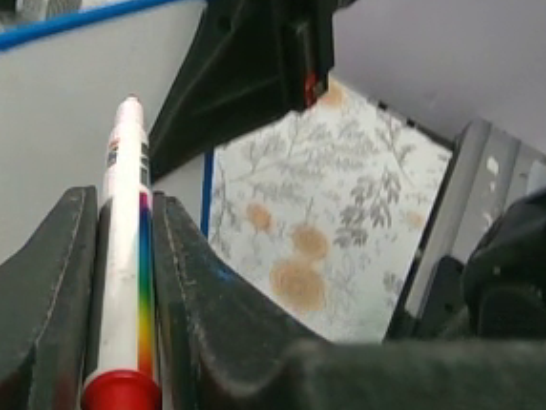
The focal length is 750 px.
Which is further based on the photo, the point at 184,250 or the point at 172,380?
the point at 184,250

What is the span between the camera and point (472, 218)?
641 mm

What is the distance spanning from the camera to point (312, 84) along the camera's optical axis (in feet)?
1.176

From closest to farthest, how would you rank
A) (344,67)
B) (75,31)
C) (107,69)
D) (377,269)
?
1. (75,31)
2. (107,69)
3. (377,269)
4. (344,67)

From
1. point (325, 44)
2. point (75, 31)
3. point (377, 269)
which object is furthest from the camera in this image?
point (377, 269)

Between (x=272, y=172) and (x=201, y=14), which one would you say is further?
(x=272, y=172)

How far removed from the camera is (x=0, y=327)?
7.9 centimetres

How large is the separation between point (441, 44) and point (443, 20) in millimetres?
25

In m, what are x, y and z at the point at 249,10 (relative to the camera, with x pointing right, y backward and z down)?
(-0.010, -0.317, -0.083)

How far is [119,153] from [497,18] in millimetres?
570

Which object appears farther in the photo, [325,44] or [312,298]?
[312,298]

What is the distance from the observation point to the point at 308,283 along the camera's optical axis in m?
0.521

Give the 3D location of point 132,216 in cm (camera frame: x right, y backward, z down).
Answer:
(-2.5, -13.4, 0.2)

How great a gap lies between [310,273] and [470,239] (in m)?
0.159

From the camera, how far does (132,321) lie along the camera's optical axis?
105mm

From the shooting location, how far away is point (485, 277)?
429 millimetres

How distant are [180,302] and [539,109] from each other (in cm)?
67.1

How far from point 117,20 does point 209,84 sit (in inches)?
2.22

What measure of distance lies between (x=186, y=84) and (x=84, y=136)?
0.052 metres

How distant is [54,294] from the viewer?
89mm

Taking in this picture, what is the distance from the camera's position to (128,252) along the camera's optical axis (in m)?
0.122

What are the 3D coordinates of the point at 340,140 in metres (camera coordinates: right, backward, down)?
(0.054, -0.633, -0.054)

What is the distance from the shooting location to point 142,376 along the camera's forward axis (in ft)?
0.316
